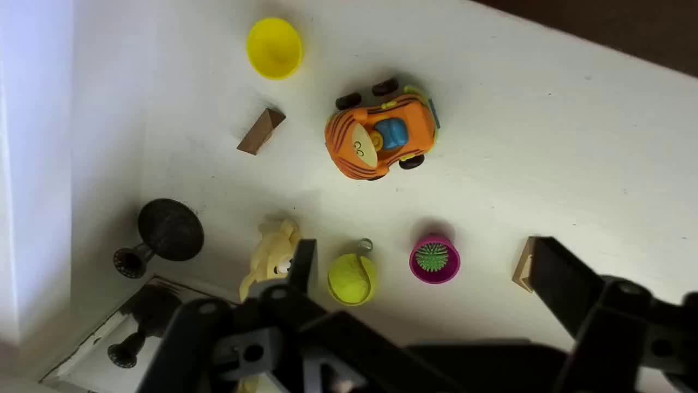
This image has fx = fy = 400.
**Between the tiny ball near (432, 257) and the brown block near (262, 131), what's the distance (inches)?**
10.0 in.

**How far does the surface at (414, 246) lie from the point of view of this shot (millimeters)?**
490 mm.

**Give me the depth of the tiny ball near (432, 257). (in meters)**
0.491 m.

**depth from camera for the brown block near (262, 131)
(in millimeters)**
465 mm.

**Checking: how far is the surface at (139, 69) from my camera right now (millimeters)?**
455 mm.

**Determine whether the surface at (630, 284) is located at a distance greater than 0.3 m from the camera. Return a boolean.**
False

